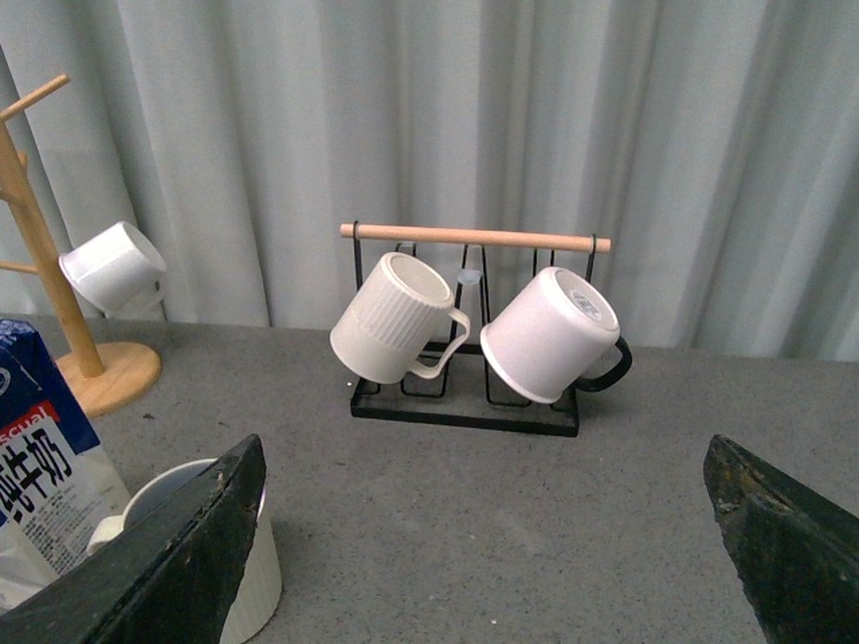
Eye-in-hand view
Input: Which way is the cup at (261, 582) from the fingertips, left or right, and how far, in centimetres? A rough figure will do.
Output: left 11
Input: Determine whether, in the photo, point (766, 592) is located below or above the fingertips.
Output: below
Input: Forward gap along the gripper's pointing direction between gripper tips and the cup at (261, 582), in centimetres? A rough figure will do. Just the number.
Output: 13
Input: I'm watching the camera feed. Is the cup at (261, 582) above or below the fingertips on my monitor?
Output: below
